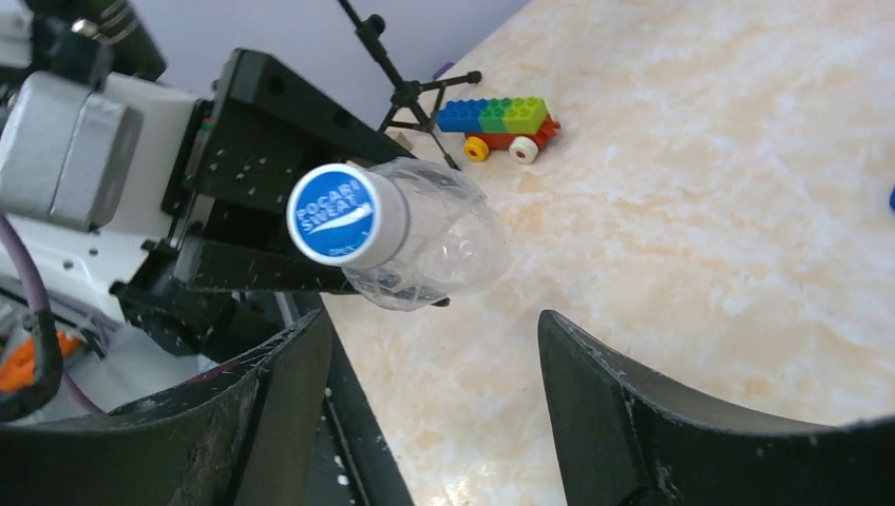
The cap at 346,208, as compared with the toy brick car, is found further to the left in the image.
Pushing the toy brick car to the cap at 346,208 moves it, in depth from the camera, closer
